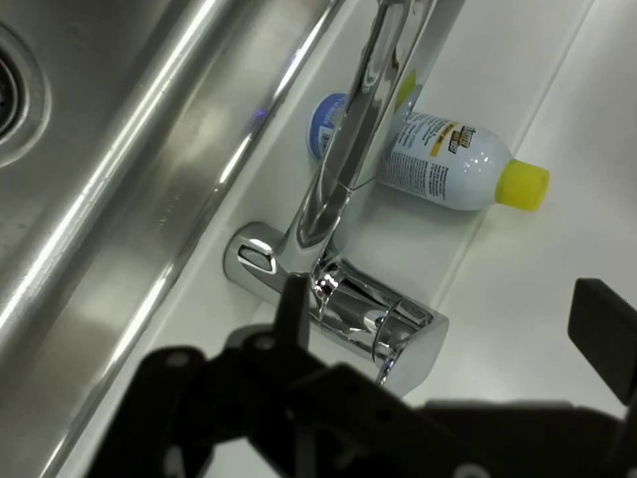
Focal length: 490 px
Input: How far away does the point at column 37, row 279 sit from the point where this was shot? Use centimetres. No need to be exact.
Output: About 42cm
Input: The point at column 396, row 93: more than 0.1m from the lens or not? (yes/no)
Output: Yes
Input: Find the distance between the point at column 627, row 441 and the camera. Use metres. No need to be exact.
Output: About 0.07m
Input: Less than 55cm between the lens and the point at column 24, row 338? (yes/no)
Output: Yes
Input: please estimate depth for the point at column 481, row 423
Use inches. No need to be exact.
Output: About 4in
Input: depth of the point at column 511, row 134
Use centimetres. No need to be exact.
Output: About 41cm
